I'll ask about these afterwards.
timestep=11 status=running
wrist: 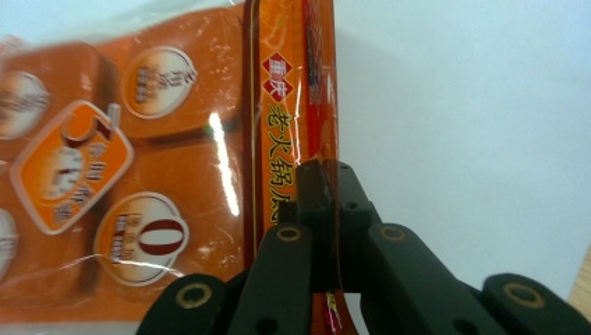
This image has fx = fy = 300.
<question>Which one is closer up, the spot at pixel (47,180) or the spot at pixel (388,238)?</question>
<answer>spot at pixel (388,238)</answer>
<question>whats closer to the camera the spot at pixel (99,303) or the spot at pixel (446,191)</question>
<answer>spot at pixel (99,303)</answer>
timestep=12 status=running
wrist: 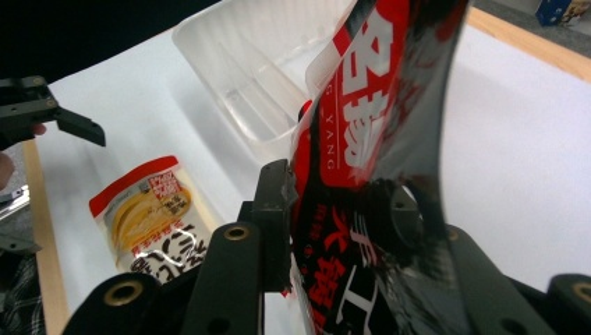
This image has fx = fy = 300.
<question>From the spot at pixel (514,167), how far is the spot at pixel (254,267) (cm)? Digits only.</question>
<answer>27.7</answer>
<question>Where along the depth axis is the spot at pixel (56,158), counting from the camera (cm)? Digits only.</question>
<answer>34.0</answer>
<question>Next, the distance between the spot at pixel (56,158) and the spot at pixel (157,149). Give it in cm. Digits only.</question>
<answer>12.2</answer>
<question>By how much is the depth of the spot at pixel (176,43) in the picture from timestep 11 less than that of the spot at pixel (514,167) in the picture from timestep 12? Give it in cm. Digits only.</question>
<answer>11.4</answer>
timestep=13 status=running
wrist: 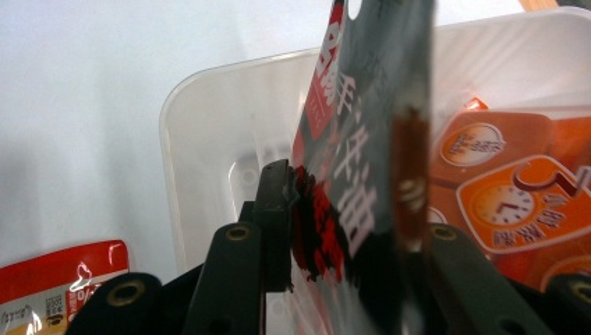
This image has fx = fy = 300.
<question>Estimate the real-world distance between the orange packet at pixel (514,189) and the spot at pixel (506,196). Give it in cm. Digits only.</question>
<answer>0.6</answer>
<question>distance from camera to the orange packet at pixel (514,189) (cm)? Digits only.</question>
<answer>15.4</answer>
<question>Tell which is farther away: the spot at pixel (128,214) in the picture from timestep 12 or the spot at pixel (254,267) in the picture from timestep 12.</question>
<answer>spot at pixel (128,214) in the picture from timestep 12</answer>
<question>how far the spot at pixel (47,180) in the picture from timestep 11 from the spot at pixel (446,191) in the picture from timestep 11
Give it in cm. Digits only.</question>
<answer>18.5</answer>
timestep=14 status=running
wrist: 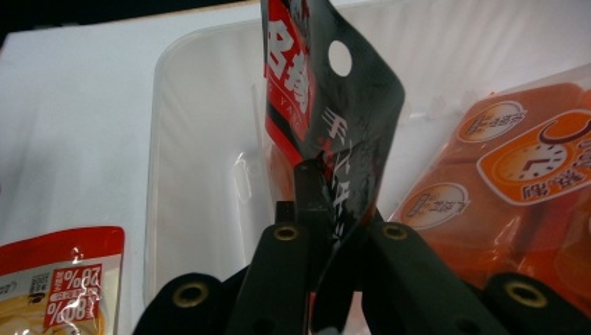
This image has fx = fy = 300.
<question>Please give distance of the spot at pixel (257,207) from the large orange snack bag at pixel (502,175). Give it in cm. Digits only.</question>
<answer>13.4</answer>
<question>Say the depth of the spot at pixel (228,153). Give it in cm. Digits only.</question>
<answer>21.8</answer>
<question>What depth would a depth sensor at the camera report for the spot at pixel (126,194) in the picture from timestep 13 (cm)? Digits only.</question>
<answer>20.7</answer>
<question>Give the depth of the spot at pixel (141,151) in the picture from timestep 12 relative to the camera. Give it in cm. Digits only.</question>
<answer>32.8</answer>
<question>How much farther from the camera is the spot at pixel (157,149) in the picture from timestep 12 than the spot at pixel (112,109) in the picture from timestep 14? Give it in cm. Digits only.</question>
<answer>8.2</answer>
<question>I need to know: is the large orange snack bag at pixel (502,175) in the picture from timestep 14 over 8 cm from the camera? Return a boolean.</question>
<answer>true</answer>
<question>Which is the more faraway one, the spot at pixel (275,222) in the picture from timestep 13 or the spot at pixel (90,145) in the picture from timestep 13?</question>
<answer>spot at pixel (90,145) in the picture from timestep 13</answer>
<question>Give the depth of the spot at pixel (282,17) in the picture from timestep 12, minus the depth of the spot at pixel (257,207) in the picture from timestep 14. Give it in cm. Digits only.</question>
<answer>13.9</answer>
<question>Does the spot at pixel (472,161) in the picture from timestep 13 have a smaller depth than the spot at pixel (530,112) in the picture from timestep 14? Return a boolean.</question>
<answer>false</answer>
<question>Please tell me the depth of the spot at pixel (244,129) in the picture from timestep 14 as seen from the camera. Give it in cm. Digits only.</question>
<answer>19.9</answer>
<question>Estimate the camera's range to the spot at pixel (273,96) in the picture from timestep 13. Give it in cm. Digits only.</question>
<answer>16.1</answer>
